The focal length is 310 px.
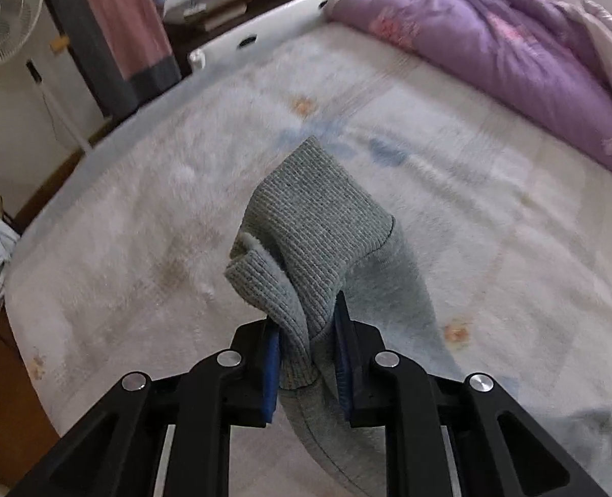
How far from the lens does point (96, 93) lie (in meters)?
0.837

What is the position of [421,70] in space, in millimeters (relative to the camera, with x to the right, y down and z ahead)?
(217, -327, 486)

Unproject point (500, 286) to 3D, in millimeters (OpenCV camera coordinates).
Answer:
(223, 48, 308)

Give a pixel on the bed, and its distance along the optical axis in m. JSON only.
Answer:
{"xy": [485, 208], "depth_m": 0.352}

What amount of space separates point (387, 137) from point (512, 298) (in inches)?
10.84

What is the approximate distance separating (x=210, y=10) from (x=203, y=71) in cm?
71.7

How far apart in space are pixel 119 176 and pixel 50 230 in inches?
6.41

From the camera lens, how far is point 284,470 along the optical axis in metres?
0.251

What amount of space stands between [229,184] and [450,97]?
1.287 feet

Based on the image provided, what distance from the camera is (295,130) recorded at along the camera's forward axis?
0.432m

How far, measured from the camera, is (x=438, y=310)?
0.307 meters

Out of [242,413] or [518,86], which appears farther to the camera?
[518,86]

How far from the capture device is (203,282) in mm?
343

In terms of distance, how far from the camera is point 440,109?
1.430 ft

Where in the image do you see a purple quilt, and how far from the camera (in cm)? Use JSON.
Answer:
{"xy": [510, 41], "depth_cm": 40.4}

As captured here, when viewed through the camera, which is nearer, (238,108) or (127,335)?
(127,335)

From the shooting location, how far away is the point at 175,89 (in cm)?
51.5

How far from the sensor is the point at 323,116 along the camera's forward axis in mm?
441

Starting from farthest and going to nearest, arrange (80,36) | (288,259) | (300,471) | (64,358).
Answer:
(80,36) > (64,358) > (300,471) > (288,259)
